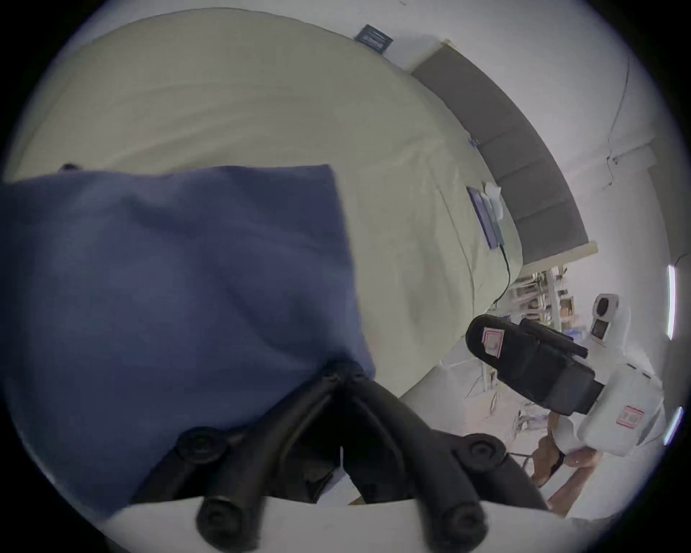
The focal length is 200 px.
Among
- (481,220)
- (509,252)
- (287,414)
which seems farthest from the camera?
(509,252)

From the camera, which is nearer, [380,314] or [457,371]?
[380,314]

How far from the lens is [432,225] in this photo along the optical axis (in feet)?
0.803

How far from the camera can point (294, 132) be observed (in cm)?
15.0

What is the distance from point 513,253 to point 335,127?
638 millimetres

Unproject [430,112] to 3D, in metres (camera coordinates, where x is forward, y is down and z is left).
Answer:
(0.447, -0.494, -0.255)

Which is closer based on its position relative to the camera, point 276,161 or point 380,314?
point 276,161

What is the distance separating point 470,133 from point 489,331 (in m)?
0.858

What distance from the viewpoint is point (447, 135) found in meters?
0.447

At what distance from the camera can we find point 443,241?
0.254 meters

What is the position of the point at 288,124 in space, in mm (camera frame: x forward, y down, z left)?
(149, -140, 52)

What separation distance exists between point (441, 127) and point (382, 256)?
53.9 cm

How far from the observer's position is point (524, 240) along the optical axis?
53.3 centimetres

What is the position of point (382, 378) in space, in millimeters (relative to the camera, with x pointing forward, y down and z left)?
(161, 88, -31)

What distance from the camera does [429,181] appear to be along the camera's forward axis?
27.8 centimetres

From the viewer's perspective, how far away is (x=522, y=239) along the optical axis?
1.773 feet

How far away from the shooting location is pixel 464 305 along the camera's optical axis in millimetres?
257

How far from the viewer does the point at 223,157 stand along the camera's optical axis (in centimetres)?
11.0

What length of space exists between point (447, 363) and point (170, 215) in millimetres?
1176

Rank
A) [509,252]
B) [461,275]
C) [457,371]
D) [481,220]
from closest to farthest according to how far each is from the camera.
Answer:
[461,275], [481,220], [509,252], [457,371]

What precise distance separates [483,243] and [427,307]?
283 millimetres

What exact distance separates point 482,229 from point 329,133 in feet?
1.282

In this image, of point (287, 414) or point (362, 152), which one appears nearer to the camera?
point (287, 414)
